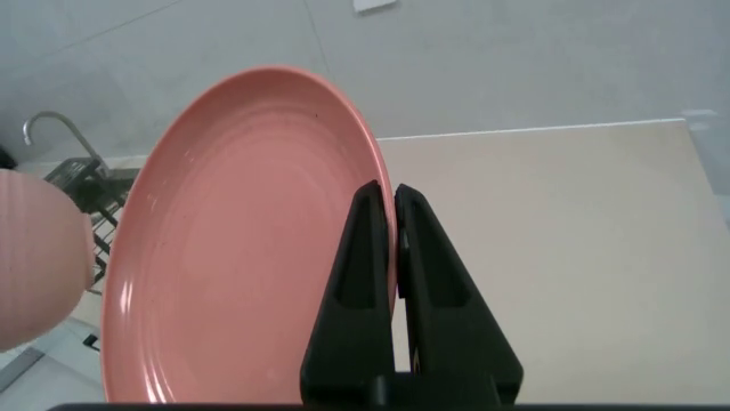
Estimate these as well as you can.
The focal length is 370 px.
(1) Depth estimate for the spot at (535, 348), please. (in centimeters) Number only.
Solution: 33.1
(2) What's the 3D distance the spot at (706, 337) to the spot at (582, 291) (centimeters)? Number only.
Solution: 9.2
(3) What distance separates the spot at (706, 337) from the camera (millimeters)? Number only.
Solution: 297
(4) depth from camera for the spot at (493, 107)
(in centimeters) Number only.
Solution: 70.7
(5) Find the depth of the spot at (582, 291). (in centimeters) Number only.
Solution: 36.0
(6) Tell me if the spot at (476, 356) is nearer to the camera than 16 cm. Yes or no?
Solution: Yes.
